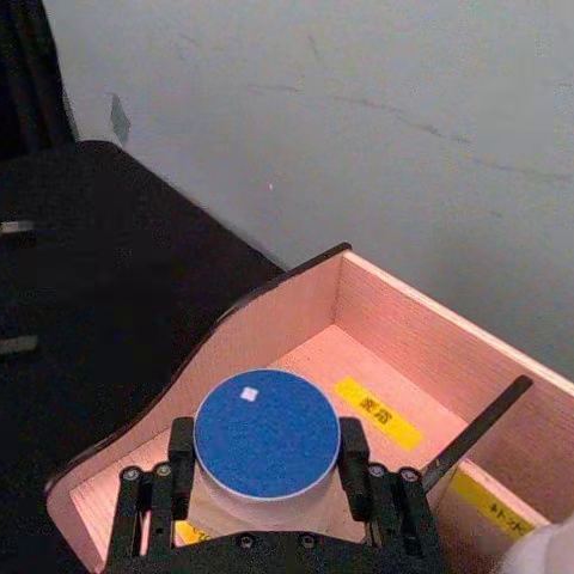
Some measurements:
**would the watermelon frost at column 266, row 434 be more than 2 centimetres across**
yep

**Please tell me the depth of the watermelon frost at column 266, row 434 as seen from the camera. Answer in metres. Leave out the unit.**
0.149

